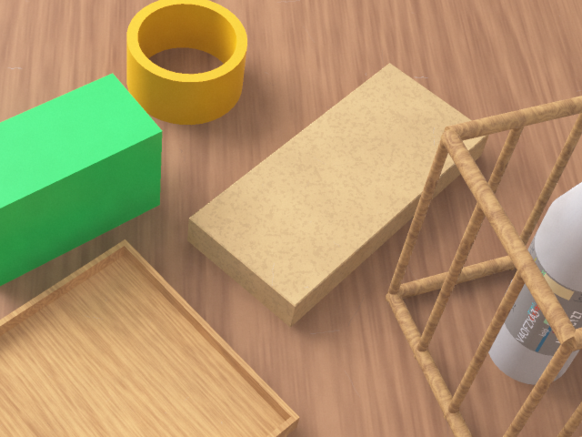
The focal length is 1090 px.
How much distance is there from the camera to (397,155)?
81.5 cm

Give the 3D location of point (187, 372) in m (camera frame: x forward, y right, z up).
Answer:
(0.715, -0.068, -0.101)

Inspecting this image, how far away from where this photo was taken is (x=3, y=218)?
27.11 inches

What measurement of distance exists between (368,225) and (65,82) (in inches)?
10.71

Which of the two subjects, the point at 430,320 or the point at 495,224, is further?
the point at 430,320

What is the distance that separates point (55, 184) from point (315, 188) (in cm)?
19.0

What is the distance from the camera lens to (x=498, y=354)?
742mm

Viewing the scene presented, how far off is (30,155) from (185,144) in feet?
0.51

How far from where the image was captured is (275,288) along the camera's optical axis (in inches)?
28.83

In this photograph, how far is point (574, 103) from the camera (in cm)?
65.1

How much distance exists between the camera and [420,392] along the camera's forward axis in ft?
2.40

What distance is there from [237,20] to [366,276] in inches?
9.04

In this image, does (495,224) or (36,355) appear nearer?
(495,224)

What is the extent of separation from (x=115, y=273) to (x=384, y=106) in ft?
0.81

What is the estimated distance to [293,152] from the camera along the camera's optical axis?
31.70 inches

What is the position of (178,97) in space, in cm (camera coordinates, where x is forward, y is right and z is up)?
(82.2, -8.5, 9.1)

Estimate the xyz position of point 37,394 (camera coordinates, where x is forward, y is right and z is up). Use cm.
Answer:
(69.3, -16.2, -11.2)

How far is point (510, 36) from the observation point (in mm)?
949

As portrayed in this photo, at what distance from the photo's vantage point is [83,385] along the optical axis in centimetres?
70.1

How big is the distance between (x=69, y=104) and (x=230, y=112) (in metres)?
0.16
